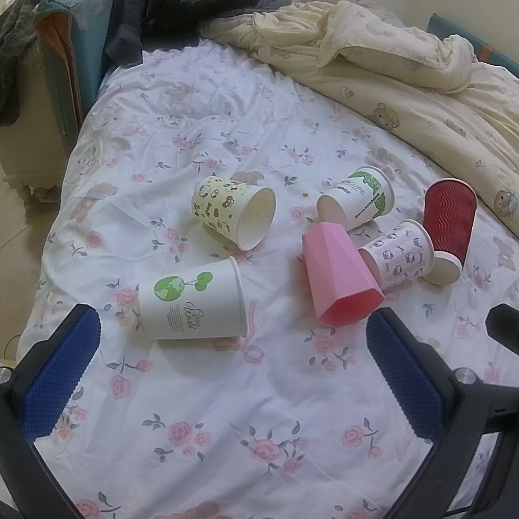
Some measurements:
With x increasing to the right across the image, is the x-coordinate of the green-printed cup at <200, 302> less than that of the pink cup at <345, 288>?
Answer:
yes
If the pink cup at <345, 288> had to be moved to sit on the centre marker, should it go right or left?
Answer:
left
If a cloth is pulled across the picture starting from the right edge, which gets covered first: the green-printed cup at <200, 302> or the red cup at <449, 207>?
Answer:
the red cup
If pixel size alone were used to judge real size, would that method underestimate or overestimate the red cup at <449, 207> relative to the green-printed cup at <200, 302>?
Answer:
underestimate
Turn this picture through a half turn: is the red cup at <449, 207> then on the right or left of it?
Answer:
left
